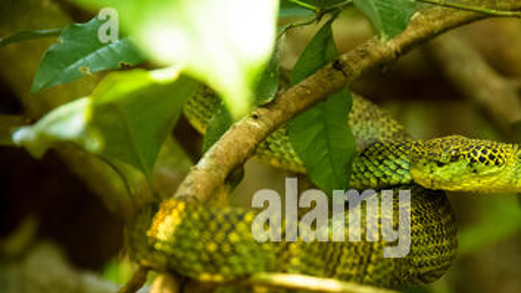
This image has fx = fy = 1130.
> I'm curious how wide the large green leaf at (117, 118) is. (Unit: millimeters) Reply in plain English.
Around 38 mm, I'd say.
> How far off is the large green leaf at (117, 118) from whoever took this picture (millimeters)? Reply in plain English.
Depth: 402 mm.
